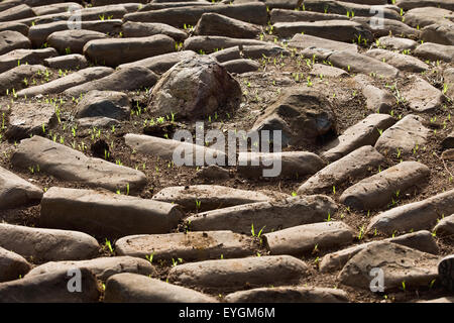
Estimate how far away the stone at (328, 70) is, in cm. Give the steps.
Edges: (311, 68), (348, 75)
Real size ≈ 26.1 cm
Size in the image = √((348 - 311)² + (75 - 68)²) = 38 px
Focal length ≈ 790 px
Distance = focal length × real size / size in the image = 790 × 26.1 / 38 = 542.6 cm
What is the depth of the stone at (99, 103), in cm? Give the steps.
Edges: (77, 104), (130, 106)
Real size ≈ 34.1 cm
Size in the image = √((130 - 77)² + (106 - 104)²) = 53 px
Distance = focal length × real size / size in the image = 790 × 34.1 / 53 = 508.3 cm
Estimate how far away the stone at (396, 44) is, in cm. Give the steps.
Edges: (376, 40), (416, 46)
Real size ≈ 30.3 cm
Size in the image = √((416 - 376)² + (46 - 40)²) = 40 px
Distance = focal length × real size / size in the image = 790 × 30.3 / 40 = 598.4 cm
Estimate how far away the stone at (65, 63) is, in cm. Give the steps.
Edges: (44, 64), (87, 61)
Real size ≈ 32.4 cm
Size in the image = √((87 - 44)² + (64 - 61)²) = 43 px
Distance = focal length × real size / size in the image = 790 × 32.4 / 43 = 595.3 cm
